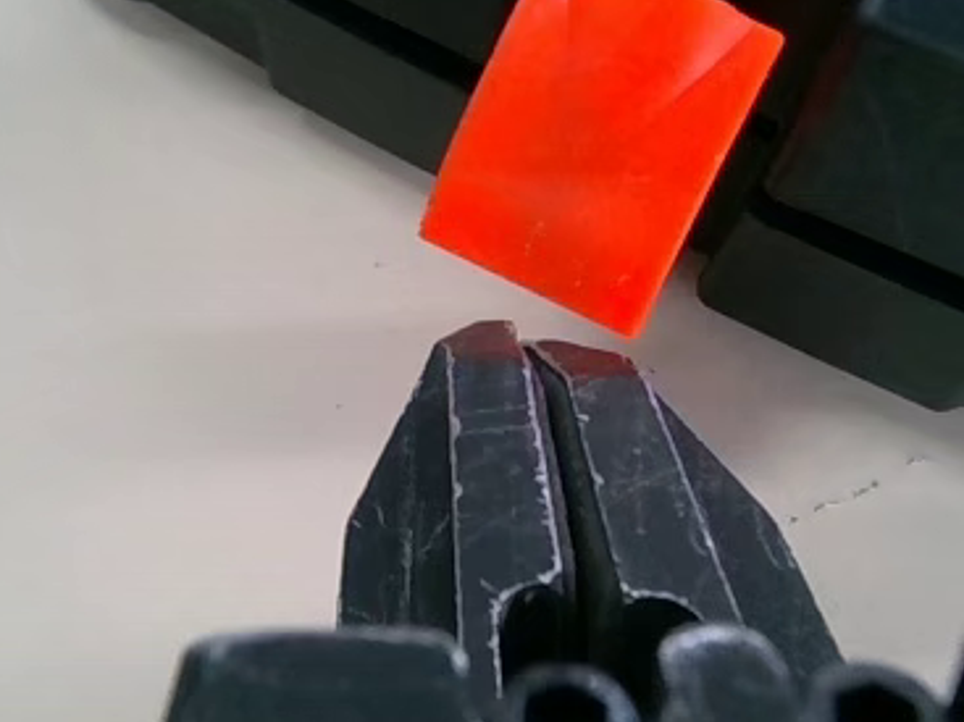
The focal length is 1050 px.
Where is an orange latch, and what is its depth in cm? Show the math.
Location: (602, 135)
Opposite edges: (482, 76), (714, 188)
Size in pixels = sqrt((714 - 482)^2 + (188 - 76)^2) = 258 px
Real size ≈ 2.7 cm
Depth = focal length * real size / size in pixels = 1050 * 2.7 / 258 = 11.0 cm
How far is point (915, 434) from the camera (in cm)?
15.0
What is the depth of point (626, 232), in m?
0.11
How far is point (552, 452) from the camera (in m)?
0.07
